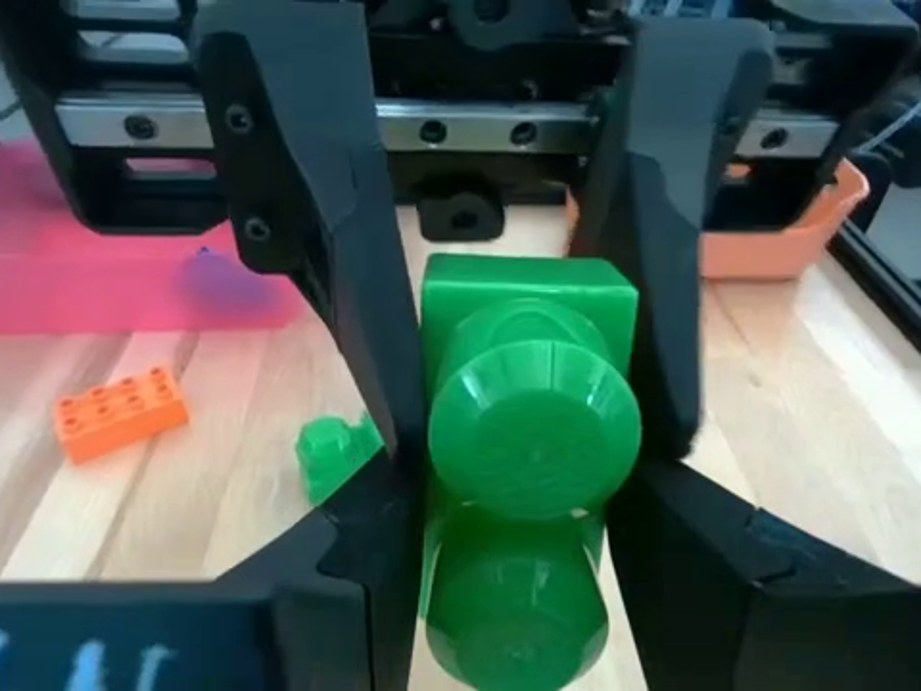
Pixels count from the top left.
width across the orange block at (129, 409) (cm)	3.6
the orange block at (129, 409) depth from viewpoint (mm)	337
